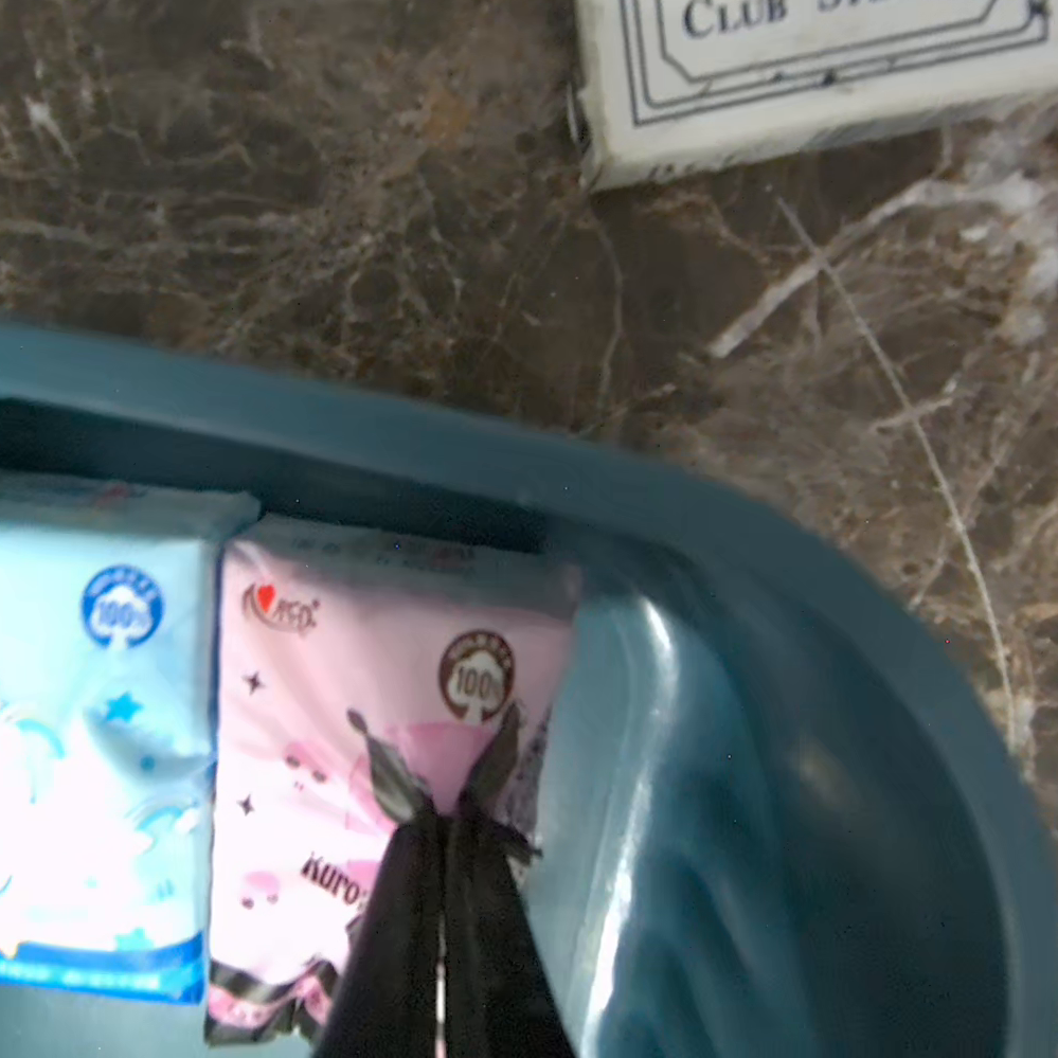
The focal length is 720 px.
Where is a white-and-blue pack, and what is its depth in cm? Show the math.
Position in the image: (37, 584)
Endpoints: (4, 980), (61, 477)
Size in the image = sqrt((61 - 4)**2 + (980 - 477)**2) = 506 px
Real size ~ 7.3 cm
Depth = focal length * real size / size in the image = 720 * 7.3 / 506 = 10.4 cm
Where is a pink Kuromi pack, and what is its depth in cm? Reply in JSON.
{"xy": [383, 637], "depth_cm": 9.7}
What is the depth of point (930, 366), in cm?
12.0
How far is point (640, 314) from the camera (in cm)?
12.1
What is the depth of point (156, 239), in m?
0.12
